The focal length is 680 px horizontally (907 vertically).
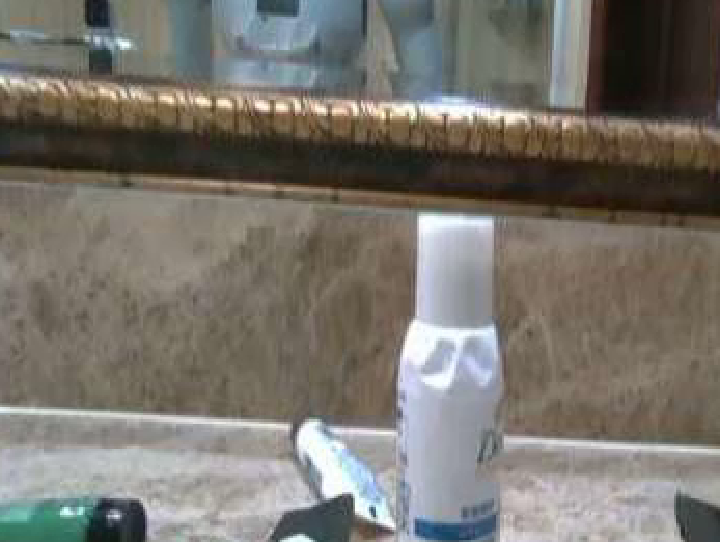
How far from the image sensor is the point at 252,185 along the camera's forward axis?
1.622 feet

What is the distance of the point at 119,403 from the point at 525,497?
0.974 ft

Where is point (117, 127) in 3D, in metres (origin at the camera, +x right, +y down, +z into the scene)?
(-0.160, -0.072, 0.495)

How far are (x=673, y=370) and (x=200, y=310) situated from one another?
1.121 feet

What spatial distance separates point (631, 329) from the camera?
461mm

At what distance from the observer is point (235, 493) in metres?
0.412

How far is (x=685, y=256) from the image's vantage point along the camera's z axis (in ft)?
1.481

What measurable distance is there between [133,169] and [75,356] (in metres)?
0.109

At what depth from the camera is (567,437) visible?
0.474 metres

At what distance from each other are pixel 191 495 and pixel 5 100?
9.54 inches

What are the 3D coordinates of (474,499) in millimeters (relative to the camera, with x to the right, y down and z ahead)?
(40, 60, 231)

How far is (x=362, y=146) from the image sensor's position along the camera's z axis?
47.0 centimetres

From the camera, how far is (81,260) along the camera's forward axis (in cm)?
51.4

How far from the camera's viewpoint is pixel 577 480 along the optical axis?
0.418 metres

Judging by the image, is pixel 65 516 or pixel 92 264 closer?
pixel 65 516

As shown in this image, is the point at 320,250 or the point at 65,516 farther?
the point at 320,250
